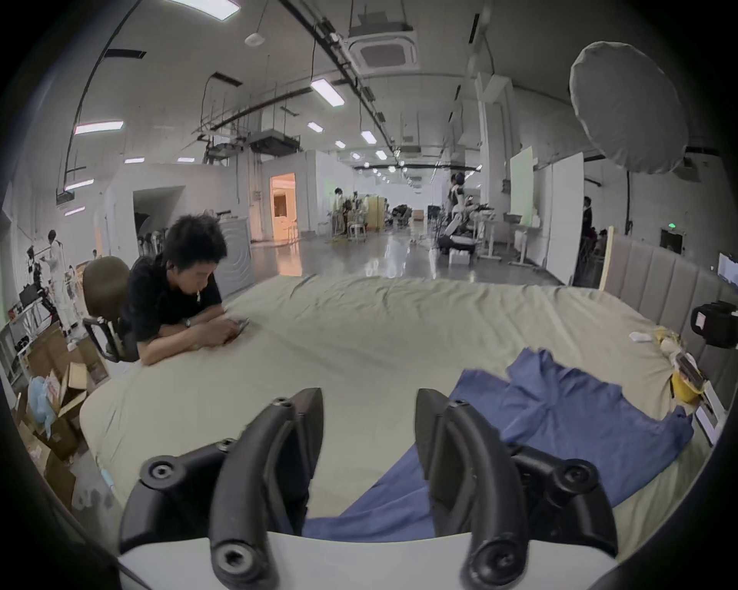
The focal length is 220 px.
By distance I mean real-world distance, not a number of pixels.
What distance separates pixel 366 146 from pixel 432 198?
2966mm

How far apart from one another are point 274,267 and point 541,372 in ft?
13.610

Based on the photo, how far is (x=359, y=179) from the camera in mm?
6894

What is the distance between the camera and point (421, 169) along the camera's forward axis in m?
6.343

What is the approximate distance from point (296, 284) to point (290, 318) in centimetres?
35.1

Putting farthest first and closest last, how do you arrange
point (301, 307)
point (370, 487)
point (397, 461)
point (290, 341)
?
point (301, 307), point (290, 341), point (397, 461), point (370, 487)

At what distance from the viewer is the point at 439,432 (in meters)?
0.077

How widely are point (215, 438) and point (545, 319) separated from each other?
3.088ft

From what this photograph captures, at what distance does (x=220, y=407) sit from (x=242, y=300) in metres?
0.608

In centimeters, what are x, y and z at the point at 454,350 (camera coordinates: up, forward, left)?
(-13.2, 49.4, -20.6)

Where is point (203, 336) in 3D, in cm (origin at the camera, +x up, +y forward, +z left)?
(-11.4, 50.0, 46.9)

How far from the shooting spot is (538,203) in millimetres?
2895

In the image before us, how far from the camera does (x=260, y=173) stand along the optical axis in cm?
632.1

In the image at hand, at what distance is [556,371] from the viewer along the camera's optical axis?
33.9cm

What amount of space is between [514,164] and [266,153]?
7.031 metres

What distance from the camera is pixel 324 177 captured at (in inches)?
254.08

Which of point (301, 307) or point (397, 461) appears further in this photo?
point (301, 307)

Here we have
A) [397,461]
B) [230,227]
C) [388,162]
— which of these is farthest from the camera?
[388,162]

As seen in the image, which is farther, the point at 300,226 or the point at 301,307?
the point at 300,226

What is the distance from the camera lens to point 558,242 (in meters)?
2.335

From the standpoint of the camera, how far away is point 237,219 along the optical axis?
6.933ft

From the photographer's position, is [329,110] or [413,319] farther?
[329,110]

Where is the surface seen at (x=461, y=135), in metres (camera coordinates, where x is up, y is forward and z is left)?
(5.091, 5.336, -2.923)
